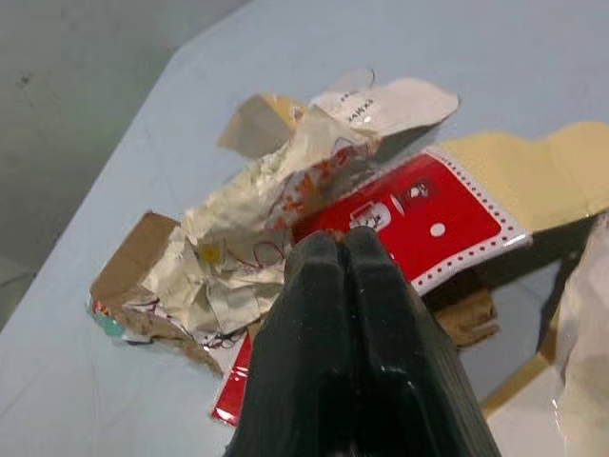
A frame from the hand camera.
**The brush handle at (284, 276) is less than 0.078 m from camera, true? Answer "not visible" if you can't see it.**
not visible

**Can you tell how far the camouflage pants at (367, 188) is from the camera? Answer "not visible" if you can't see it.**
not visible

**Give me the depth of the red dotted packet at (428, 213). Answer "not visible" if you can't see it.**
0.156 m

